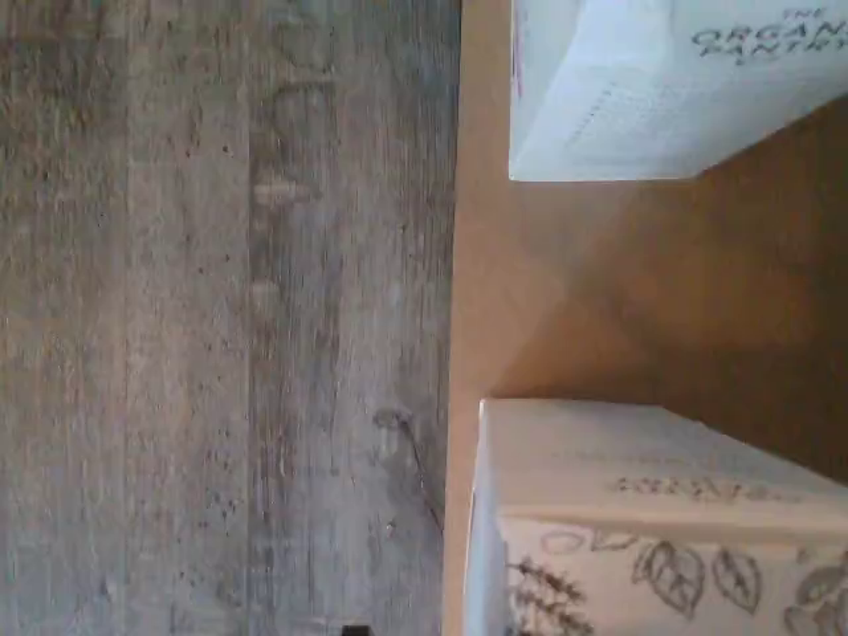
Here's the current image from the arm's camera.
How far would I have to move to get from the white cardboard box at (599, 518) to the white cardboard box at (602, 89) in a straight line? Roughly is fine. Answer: 4 in
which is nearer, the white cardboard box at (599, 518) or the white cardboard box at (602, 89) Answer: The white cardboard box at (599, 518)
